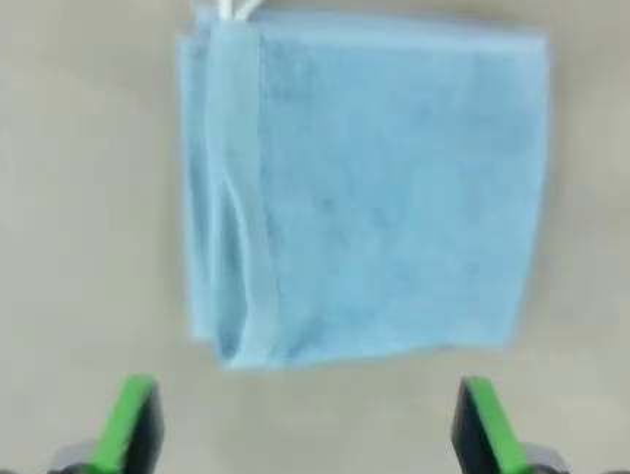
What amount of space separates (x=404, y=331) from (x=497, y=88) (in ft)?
0.484

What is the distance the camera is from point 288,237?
27.8cm

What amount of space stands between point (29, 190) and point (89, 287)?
66mm

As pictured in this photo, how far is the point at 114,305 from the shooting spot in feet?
0.960

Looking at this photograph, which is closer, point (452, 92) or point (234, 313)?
point (452, 92)

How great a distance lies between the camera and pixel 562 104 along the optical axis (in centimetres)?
25.6

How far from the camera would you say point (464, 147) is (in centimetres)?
26.2

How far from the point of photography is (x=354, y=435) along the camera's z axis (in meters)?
0.342

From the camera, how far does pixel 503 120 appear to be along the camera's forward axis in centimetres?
25.7

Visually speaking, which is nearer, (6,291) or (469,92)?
(469,92)

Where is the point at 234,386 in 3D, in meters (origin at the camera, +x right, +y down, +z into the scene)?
(-0.050, 0.094, 0.320)

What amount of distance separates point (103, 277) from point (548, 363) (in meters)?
0.288

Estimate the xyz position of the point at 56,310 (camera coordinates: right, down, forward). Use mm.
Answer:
(-157, 46, 293)

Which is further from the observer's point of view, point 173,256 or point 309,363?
point 309,363

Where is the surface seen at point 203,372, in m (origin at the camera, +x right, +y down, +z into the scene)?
(-0.068, 0.083, 0.314)

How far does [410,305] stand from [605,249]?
0.129 m

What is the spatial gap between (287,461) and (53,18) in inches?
12.34

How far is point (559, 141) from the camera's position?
10.40 inches

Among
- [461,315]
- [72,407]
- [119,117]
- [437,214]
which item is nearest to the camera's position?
[119,117]

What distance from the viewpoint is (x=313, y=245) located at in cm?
28.0

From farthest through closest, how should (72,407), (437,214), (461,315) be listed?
1. (72,407)
2. (461,315)
3. (437,214)

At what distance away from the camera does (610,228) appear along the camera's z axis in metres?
0.288

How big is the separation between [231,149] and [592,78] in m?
0.196
